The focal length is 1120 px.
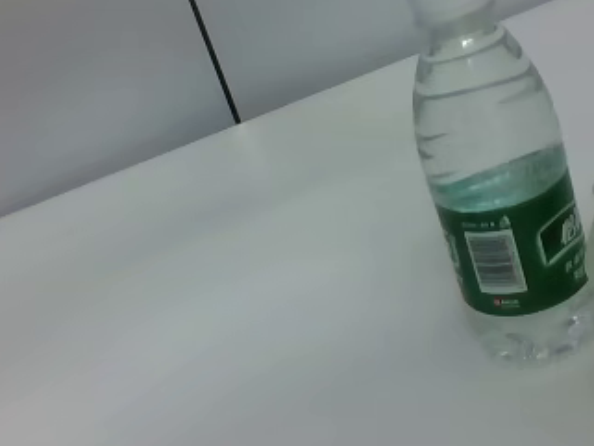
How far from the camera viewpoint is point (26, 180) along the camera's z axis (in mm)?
852

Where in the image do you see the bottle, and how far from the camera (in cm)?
(498, 195), 45.4 cm

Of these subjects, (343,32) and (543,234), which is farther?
(343,32)

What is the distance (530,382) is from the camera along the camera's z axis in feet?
1.590

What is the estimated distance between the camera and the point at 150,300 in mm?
658

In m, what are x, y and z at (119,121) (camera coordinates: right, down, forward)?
(-0.135, -0.078, 0.857)

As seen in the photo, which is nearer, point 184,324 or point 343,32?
point 184,324

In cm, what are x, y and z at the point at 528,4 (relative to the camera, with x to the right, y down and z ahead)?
(18.6, -17.6, 89.3)

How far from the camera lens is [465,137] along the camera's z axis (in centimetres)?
45.0

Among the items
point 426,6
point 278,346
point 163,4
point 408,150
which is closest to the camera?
point 426,6

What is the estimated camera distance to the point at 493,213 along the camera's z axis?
1.498ft

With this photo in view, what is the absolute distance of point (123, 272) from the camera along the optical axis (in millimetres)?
701

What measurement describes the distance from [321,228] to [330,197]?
0.130 ft

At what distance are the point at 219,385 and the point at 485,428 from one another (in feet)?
0.487

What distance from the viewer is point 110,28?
82.8cm

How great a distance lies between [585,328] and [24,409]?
0.293 m

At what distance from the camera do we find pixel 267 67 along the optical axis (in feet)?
2.872

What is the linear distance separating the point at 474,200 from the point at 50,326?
1.020ft
